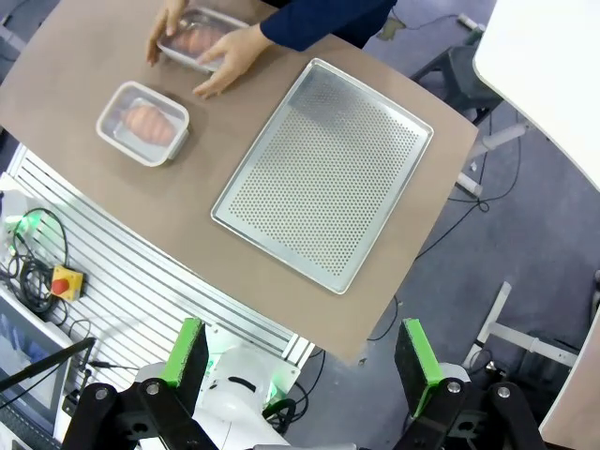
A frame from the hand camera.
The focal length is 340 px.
**How far does point (79, 174) sit from the tray near (323, 173)?
A) 93 centimeters
B) 158 centimeters
C) 55 centimeters
D) 268 centimeters**
C

**How far does point (243, 367) sit from point (40, 231)?
A) 114 centimeters
B) 318 centimeters
C) 190 centimeters
D) 68 centimeters**
D

**How far does point (385, 299) sit from point (228, 67)?
A) 261 centimeters
B) 120 centimeters
C) 55 centimeters
D) 25 centimeters**
C

**How far does point (290, 180) sit from point (314, 77)?
A) 5 centimeters
B) 3 centimeters
C) 11 centimeters
D) 23 centimeters**
D

**Estimate the distance from the camera to point (243, 367).
A) 37 centimeters
B) 68 centimeters**
B

